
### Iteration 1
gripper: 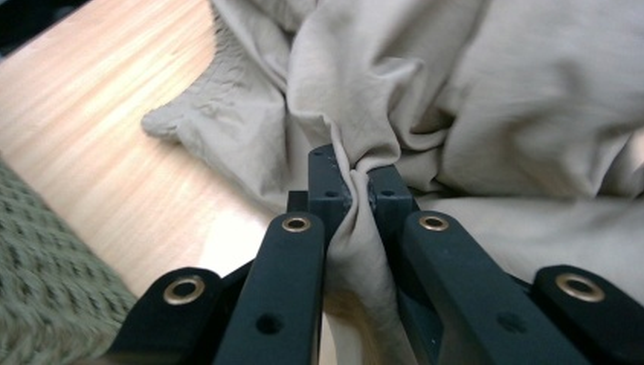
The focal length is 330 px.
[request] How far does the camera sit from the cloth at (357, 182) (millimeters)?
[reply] 97 millimetres.
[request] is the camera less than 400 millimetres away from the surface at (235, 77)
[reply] Yes.
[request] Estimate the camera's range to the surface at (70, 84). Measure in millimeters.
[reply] 305 millimetres.

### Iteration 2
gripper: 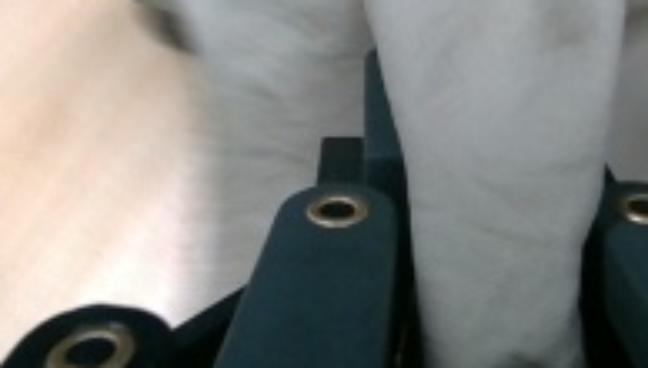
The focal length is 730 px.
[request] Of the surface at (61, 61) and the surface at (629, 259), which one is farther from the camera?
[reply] The surface at (61, 61).
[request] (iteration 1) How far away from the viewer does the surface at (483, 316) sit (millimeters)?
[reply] 52 millimetres.
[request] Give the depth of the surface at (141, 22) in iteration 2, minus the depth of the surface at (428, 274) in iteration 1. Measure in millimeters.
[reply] 201 millimetres.

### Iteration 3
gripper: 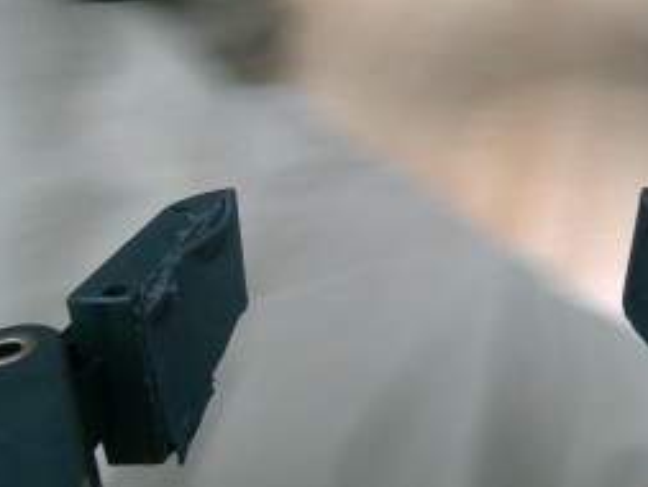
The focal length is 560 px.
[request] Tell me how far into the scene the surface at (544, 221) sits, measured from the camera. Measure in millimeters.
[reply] 243 millimetres.
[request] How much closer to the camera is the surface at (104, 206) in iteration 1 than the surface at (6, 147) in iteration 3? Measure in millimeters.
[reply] 92 millimetres.
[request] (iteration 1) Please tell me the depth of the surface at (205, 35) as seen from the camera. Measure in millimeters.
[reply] 311 millimetres.
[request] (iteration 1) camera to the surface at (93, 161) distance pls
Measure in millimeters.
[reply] 249 millimetres.
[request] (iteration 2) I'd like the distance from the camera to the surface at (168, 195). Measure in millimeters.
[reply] 231 millimetres.
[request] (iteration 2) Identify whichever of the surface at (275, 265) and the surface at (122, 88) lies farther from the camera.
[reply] The surface at (122, 88).
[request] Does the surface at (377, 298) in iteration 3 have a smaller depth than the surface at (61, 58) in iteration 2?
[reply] Yes.
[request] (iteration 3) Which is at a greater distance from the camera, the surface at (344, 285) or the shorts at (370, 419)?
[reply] The surface at (344, 285).
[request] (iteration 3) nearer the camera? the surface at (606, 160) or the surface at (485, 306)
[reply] The surface at (485, 306).
